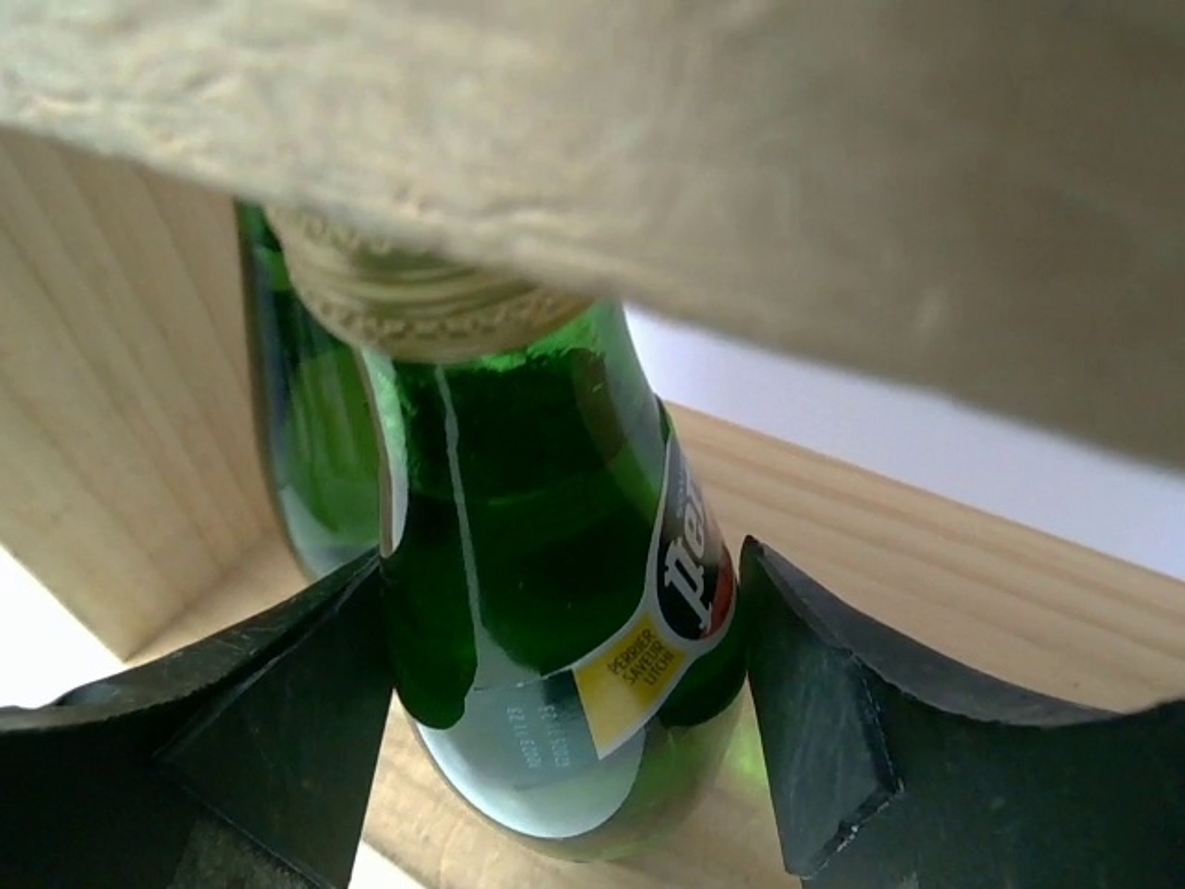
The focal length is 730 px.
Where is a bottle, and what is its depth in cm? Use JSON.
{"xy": [565, 612], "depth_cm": 10.2}
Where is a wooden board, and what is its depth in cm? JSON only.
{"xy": [134, 500], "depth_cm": 21.7}
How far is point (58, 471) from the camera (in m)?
0.20
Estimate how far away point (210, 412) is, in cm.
22.9
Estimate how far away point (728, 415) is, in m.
0.28
